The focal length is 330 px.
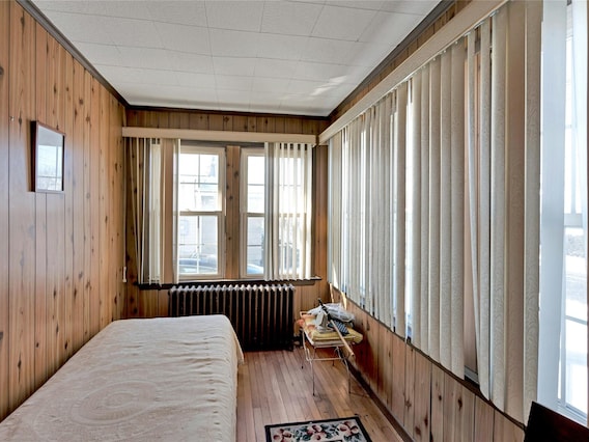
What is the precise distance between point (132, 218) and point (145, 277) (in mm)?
646

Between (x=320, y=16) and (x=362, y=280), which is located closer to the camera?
(x=320, y=16)

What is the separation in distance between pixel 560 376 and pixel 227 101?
10.6 ft

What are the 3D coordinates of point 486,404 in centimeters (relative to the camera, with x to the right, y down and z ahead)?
(87, 83, 153)

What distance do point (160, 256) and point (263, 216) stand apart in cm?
120

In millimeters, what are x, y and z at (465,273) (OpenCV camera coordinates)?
(835, 257, 1651)

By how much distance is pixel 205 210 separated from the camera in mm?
3720

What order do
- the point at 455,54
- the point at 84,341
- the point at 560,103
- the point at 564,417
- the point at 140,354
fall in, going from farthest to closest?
1. the point at 84,341
2. the point at 140,354
3. the point at 455,54
4. the point at 560,103
5. the point at 564,417

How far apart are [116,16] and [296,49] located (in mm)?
1108

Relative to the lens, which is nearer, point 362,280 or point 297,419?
point 297,419

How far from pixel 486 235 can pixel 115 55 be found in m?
2.65

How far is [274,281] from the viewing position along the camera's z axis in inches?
148

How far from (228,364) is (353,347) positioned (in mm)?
1466

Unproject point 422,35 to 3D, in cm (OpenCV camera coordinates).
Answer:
(78, -113, 205)

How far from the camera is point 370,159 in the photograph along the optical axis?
2684mm

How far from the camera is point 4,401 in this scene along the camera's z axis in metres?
1.63

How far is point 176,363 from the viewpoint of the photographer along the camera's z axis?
6.56 ft

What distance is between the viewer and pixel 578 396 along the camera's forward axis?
118 centimetres

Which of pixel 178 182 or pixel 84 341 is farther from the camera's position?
pixel 178 182

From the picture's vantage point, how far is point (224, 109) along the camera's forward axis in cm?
363

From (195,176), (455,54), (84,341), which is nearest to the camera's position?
(455,54)

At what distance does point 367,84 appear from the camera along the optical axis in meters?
2.83

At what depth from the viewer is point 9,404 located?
5.47ft
